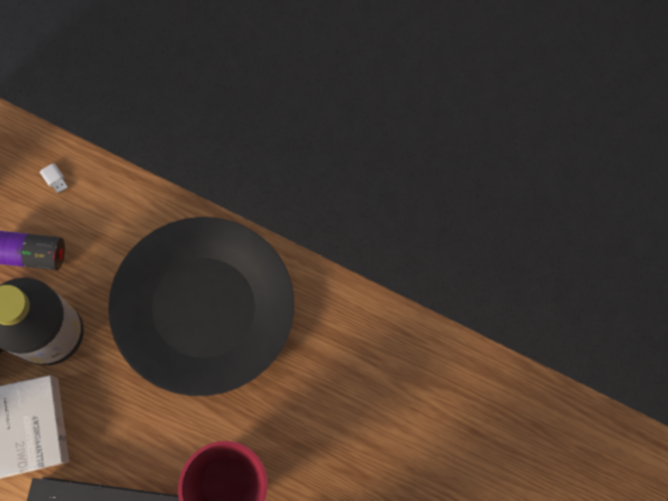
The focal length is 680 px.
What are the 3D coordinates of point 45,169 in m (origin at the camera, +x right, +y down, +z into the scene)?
(-0.299, -0.084, 0.707)

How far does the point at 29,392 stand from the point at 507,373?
1.543ft

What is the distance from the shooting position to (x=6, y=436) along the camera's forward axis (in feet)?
2.01

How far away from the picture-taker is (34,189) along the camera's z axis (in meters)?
0.71

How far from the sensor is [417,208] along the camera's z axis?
1.52 metres

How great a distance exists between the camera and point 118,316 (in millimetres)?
664

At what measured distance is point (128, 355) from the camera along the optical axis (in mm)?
653

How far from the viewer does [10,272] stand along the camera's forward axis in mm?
681

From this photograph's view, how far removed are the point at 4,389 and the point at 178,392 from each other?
0.508 feet

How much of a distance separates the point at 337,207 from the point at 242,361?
85.3cm

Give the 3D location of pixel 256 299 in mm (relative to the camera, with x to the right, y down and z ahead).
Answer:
(-79, 50, 701)

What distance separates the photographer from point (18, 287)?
56.7 cm

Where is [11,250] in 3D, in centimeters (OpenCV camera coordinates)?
(-30.9, 0.1, 65.6)

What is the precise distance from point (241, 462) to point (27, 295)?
9.80 inches

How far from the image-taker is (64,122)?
1.47 m

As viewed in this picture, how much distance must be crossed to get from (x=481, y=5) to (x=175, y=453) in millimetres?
1419

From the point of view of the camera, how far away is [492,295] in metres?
1.49
